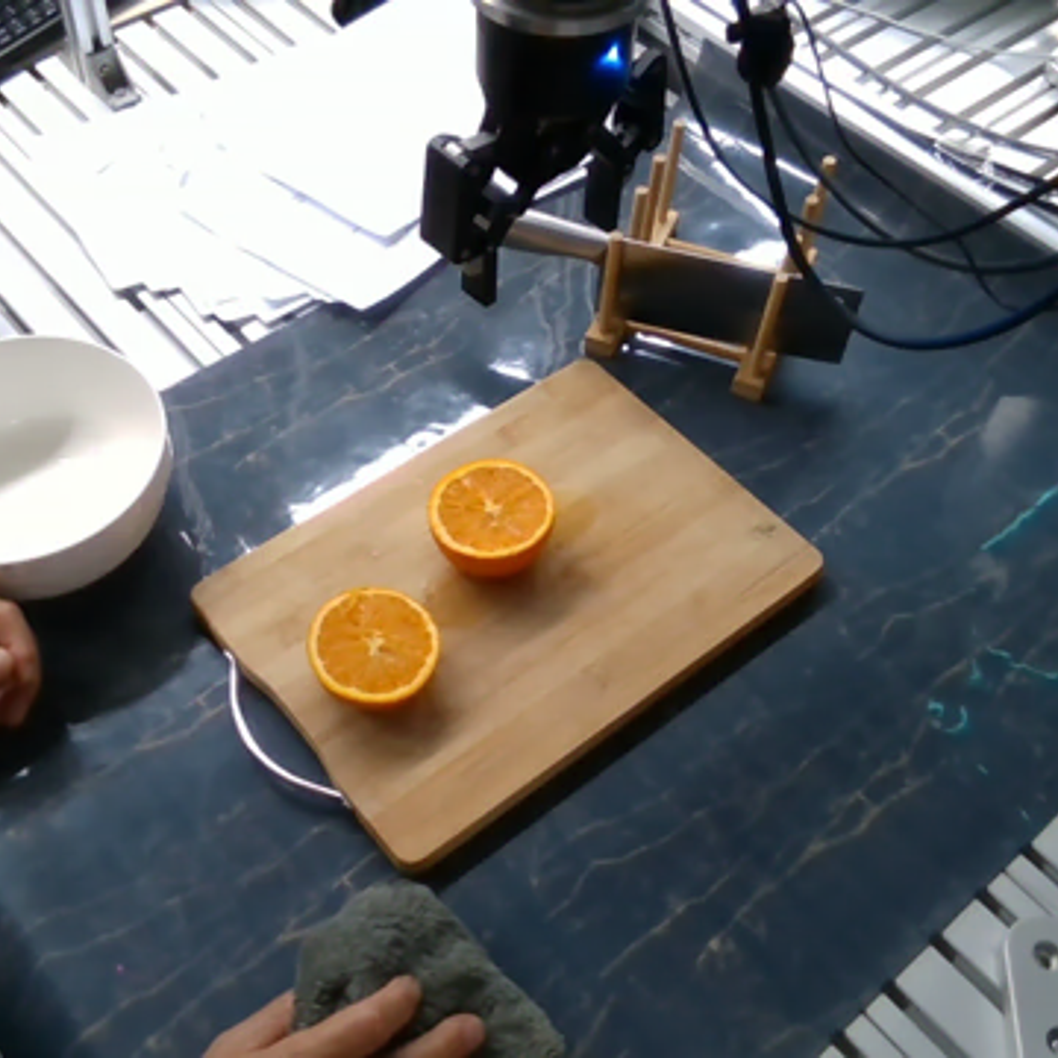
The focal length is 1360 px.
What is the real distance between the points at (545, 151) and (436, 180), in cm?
5.5
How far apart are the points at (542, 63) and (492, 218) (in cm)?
8.9
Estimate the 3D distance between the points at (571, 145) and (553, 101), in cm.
5.8
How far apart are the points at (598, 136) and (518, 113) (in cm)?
5.5
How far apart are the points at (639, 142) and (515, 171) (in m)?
0.095
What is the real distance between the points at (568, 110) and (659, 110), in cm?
10.2
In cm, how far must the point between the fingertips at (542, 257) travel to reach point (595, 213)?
4.4
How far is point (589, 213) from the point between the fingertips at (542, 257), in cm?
4.4
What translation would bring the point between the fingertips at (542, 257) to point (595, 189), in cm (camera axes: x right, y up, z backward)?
2.9, 3.8, -0.4
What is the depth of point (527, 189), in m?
0.676
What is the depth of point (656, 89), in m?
0.705
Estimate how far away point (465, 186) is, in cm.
65.0
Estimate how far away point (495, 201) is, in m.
0.681
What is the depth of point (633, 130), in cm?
73.6
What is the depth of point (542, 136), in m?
0.666
